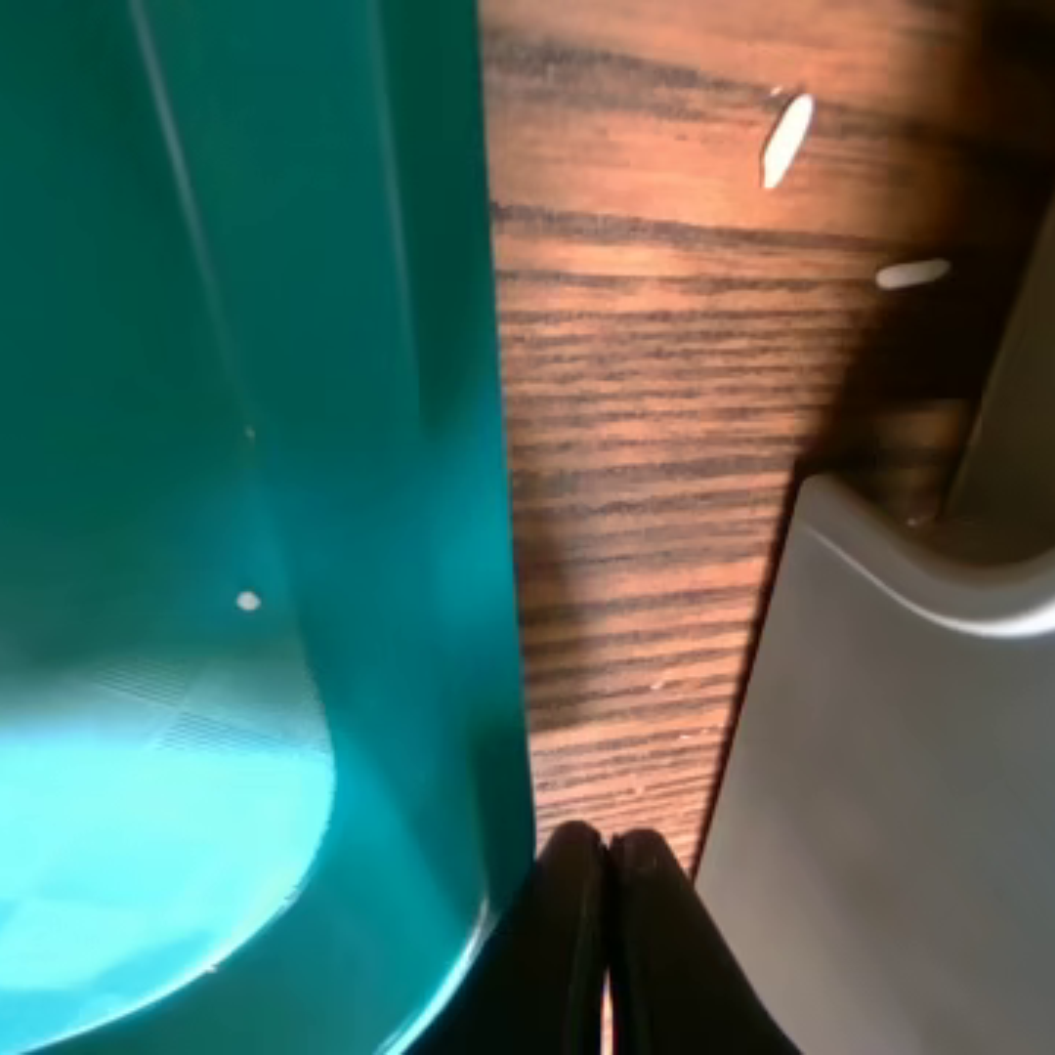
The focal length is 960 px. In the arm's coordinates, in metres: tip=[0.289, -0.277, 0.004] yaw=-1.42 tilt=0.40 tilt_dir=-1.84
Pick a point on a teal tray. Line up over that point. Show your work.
Teal tray: pixel (101, 760)
Spot straight below the gripper: (557, 768)
Gap right in the image ~ -0.042 m
Gap up in the image ~ 0.017 m
Image right, in the arm's axes = (cos(yaw), sin(yaw)) = (cos(-1.42), sin(-1.42)) = (0.150, -0.989)
Image up, in the arm's axes = (-sin(yaw), cos(yaw)) = (0.989, 0.150)
Move = gap right * image right + gap up * image up = -0.042 * (0.150, -0.989) + 0.017 * (0.989, 0.150) = (0.011, 0.044) m
Goal = tip + move = (0.289, -0.277) + (0.011, 0.044) = (0.300, -0.233) m
Distance to move = sqrt(0.011**2 + 0.044**2) = 0.045 m
Lined up before the move (within 0.02 m)? 0.045 >= 0.02, so no
